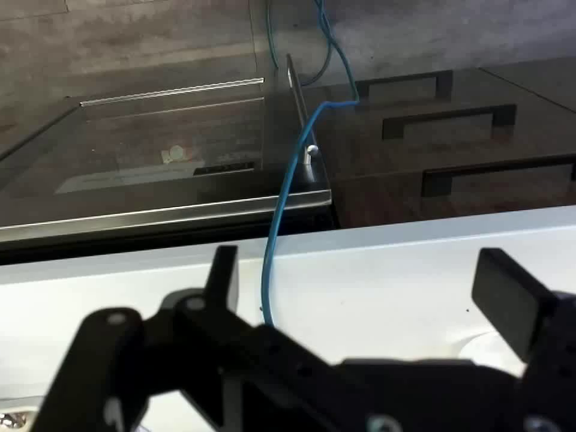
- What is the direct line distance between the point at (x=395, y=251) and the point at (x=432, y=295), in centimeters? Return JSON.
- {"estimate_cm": 7}
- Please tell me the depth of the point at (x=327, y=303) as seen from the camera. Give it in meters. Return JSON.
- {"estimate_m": 0.48}
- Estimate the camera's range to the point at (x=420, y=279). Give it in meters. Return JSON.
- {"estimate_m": 0.47}
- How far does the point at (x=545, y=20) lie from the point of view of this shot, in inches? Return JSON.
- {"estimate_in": 51}
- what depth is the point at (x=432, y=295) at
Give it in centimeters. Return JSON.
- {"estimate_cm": 48}
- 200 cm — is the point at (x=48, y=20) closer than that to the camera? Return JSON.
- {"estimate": true}
